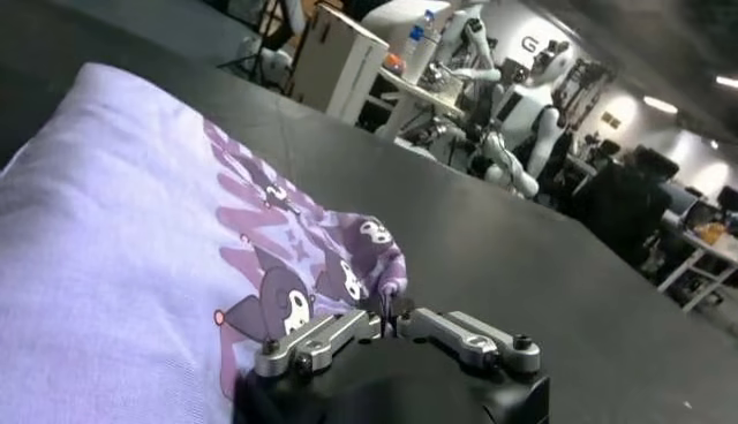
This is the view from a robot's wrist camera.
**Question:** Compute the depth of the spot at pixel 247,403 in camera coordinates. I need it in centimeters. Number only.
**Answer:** 15.7

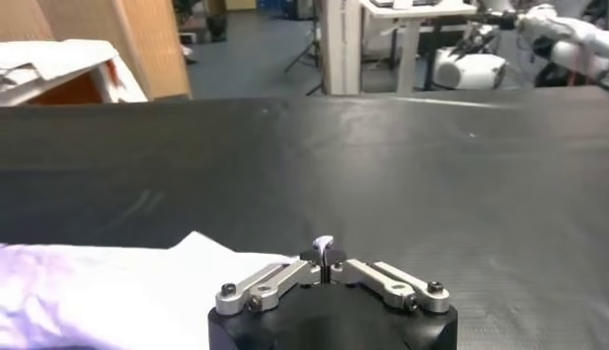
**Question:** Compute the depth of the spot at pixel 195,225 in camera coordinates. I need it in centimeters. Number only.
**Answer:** 28.6

